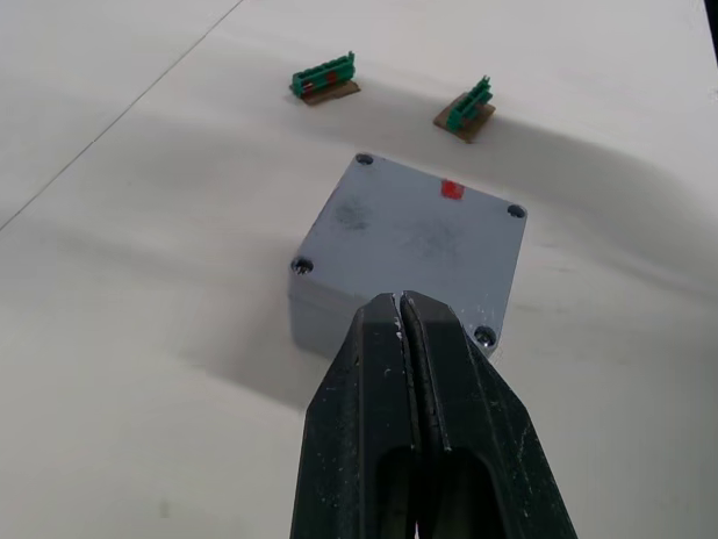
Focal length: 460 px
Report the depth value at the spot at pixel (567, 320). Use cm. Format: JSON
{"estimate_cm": 20.8}
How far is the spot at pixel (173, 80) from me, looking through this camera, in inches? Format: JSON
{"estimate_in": 11.1}
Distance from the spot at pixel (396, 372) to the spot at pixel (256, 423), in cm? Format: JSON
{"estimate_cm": 11.9}
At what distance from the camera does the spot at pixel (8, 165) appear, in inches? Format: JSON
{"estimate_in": 9.1}
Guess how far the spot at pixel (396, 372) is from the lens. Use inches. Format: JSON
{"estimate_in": 2.6}
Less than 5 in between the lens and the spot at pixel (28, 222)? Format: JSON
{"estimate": false}
